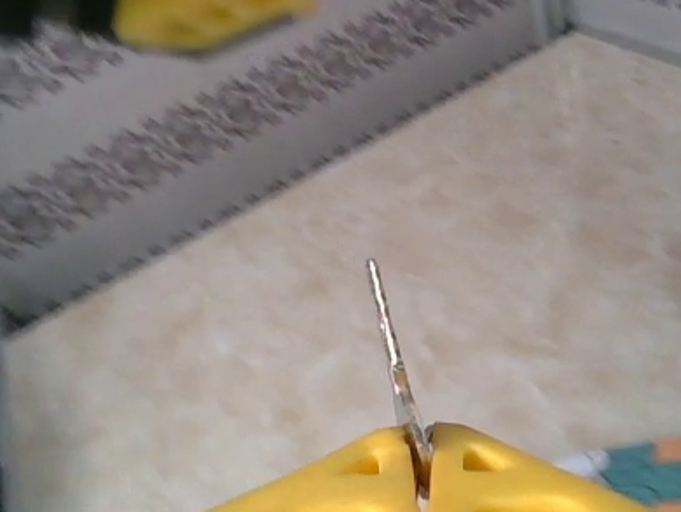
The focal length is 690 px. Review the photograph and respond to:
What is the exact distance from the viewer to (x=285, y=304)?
59.5cm

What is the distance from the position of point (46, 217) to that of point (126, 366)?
0.690ft

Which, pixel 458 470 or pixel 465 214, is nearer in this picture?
pixel 458 470

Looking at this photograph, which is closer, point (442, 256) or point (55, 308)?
point (442, 256)

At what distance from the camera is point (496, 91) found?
0.748 metres

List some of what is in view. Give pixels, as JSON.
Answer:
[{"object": "key", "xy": [390, 336]}]

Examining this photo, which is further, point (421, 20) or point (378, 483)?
point (421, 20)

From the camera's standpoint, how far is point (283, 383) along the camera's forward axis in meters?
0.528

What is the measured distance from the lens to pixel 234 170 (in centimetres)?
78.0

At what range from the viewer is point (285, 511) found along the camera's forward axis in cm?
7.3

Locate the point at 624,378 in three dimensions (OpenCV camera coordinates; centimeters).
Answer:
(18.3, 7.9, 43.3)

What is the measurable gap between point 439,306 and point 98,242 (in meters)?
0.399

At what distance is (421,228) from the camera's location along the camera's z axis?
2.010ft

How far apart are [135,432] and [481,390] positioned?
0.262 meters

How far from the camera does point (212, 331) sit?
599 millimetres

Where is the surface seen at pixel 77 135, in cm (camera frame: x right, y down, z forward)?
(-25.5, -11.9, 69.1)

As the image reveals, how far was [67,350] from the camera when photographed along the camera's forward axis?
0.642m

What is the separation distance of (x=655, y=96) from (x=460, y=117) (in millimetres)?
202
